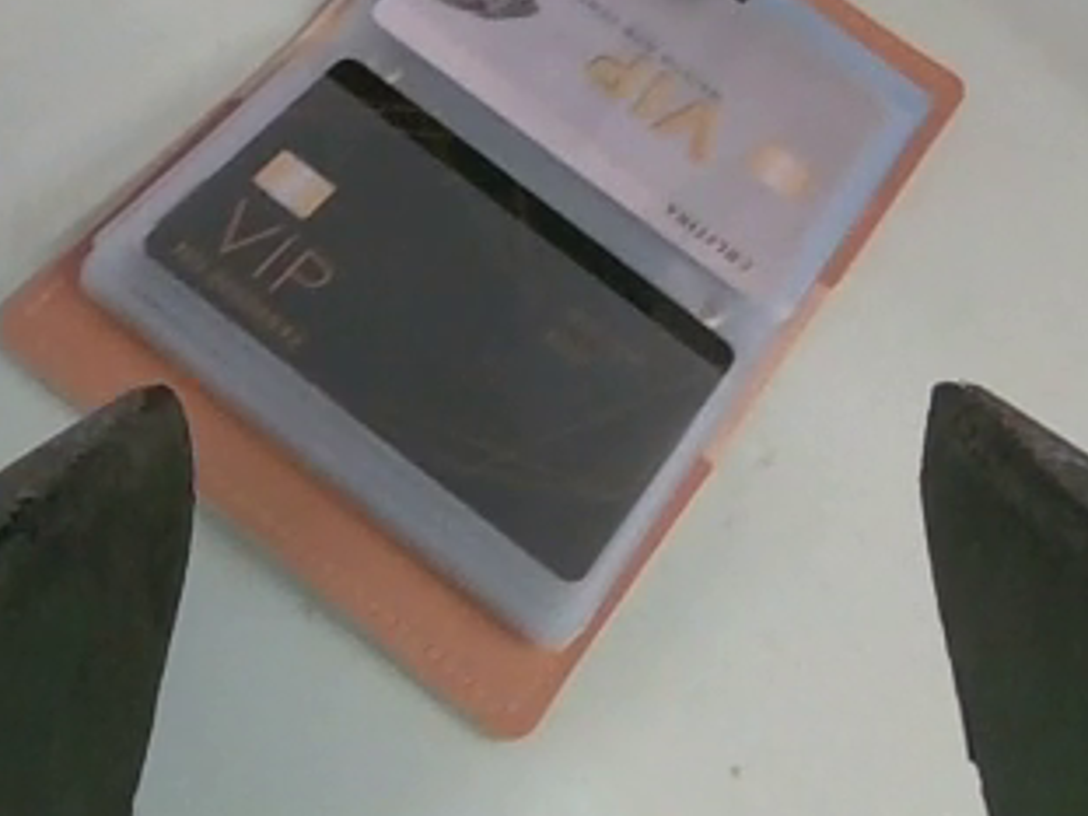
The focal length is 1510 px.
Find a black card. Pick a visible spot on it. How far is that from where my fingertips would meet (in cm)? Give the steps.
Where the fingertips would meet: at (555, 423), depth ≈ 14.9 cm
Black card: at (526, 369), depth ≈ 24.3 cm
Ahead = object depth - fingertip depth = 24.3 - 14.9 = 9.4 cm
Right of the fingertips ≈ -0.6 cm
Down from the fingertips ≈ 0.3 cm
Distance = √(ahead² + right² + down²) = √(9.4² + (-0.6)² + 0.3²) = 9.4 cm
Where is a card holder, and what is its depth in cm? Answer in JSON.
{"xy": [330, 485], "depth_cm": 22.8}
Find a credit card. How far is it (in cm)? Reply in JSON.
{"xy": [701, 99], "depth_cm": 27.8}
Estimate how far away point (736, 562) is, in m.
0.252
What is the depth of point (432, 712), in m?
0.228
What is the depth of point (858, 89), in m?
0.290
